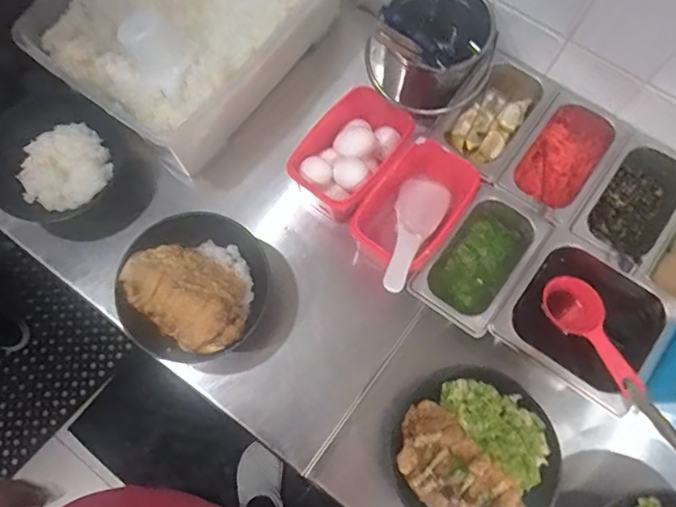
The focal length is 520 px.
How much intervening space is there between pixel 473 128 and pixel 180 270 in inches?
16.85

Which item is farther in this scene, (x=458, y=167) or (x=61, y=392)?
(x=61, y=392)

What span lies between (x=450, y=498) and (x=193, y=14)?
2.265 feet

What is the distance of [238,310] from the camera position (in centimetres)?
62.3

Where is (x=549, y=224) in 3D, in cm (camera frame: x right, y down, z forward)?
(25.7, -3.5, 65.0)

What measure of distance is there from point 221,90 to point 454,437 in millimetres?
483

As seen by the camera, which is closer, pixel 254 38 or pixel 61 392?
pixel 254 38

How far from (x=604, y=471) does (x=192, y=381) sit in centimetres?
49.8

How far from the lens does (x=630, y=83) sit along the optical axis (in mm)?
651

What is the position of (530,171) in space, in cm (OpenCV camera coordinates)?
(25.9, -11.0, 72.1)

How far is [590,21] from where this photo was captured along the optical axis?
619 millimetres

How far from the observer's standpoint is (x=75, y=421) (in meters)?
1.358

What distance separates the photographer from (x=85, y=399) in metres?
1.380

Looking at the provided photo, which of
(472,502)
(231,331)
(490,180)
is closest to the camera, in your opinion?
(472,502)

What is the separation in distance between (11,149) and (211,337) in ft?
1.332

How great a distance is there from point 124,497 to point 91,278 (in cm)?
34.6

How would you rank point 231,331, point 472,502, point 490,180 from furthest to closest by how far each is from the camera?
point 490,180 > point 231,331 > point 472,502

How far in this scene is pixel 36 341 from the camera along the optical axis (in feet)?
4.648

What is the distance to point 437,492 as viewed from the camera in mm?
557

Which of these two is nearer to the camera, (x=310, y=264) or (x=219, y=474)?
(x=310, y=264)

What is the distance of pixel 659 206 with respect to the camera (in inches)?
27.79

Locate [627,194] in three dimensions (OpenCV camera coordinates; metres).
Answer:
(0.384, -0.077, 0.716)

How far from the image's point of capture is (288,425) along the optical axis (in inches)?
25.11
